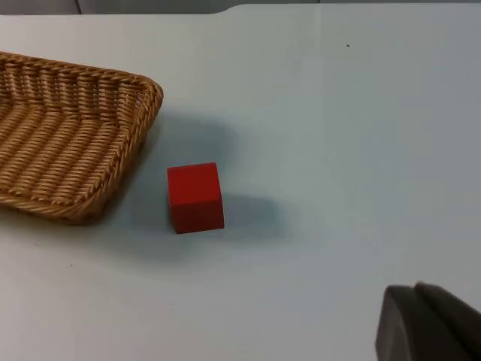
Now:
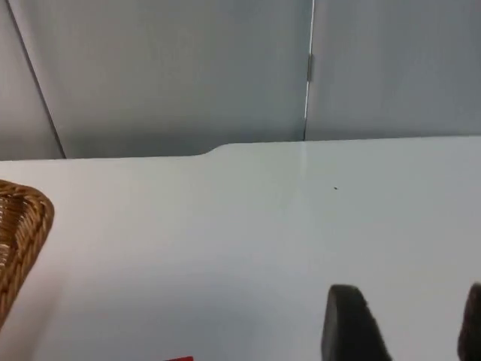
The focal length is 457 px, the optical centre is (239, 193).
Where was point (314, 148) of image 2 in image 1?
[332, 11]
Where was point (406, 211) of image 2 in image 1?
[417, 65]
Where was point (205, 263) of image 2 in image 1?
[225, 105]
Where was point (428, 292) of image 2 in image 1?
[432, 129]
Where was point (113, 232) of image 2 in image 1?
hidden
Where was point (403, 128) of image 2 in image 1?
out of view
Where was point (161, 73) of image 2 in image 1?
out of view
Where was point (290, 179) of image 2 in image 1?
[307, 37]
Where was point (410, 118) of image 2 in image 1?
out of view
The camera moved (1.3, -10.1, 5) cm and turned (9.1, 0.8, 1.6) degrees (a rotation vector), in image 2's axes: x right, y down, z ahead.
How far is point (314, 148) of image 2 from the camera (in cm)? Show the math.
In image 1: (332, 11)
Lens distortion: small
Without the rotation = (332, 11) rotated by (-9.1, -0.8, -1.6) degrees = (317, 89)
Disparity in y = 89 − 148 = -59 px
Pixels from centre = 89 − 193 = -104 px
Depth = (focal length × move down − pixels from centre × move ahead) ÷ disparity = (457 × (-10.1) − (-104) × 5) ÷ (-59) = (-4615.7 − (-520)) ÷ (-59) = -4095.7 ÷ (-59) = 69.4 cm
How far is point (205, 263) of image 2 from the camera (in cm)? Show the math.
In image 1: (225, 105)
Lens distortion: small
Without the rotation = (225, 105) rotated by (-9.1, -0.8, -1.6) degrees = (217, 179)
Disparity in y = 179 − 263 = -84 px
Pixels from centre = 179 − 193 = -14 px
Depth = (focal length × move down − pixels from centre × move ahead) ÷ disparity = (457 × (-10.1) − (-14) × 5) ÷ (-84) = (-4615.7 − (-70)) ÷ (-84) = -4545.7 ÷ (-84) = 54.1 cm
